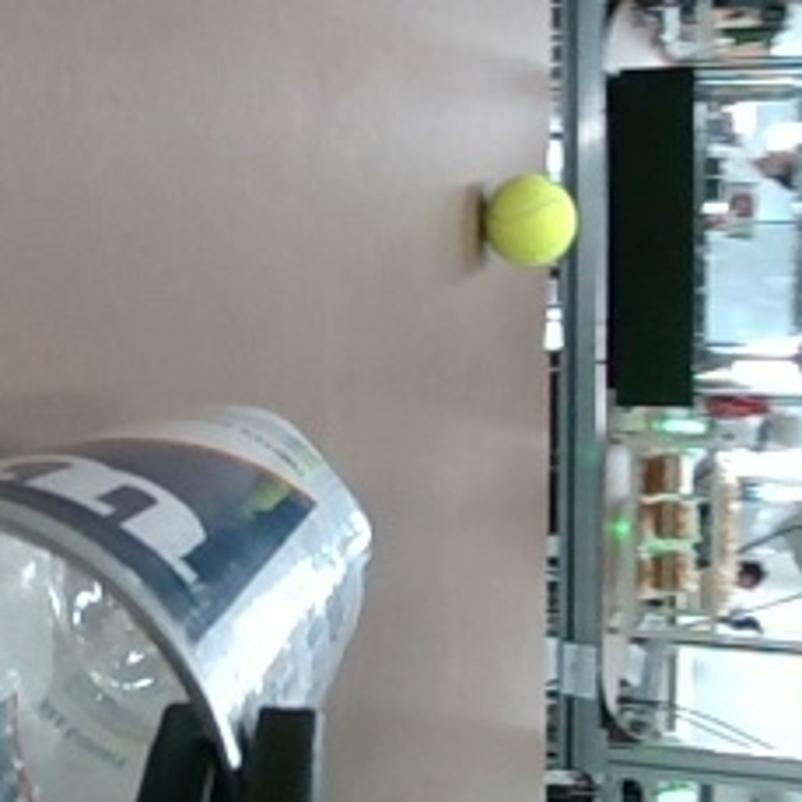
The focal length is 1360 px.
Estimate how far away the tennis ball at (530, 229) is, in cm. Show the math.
Physical size ~ 6.4 cm
Opposite edges: (530, 176), (530, 264)
Size in the image = 264 - 176 = 88 px
Distance = focal length * physical size / size in the image = 1360 * 6.4 / 88 = 98.9 cm
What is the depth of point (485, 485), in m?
1.02
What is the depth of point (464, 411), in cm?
94.0
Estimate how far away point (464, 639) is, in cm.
95.2
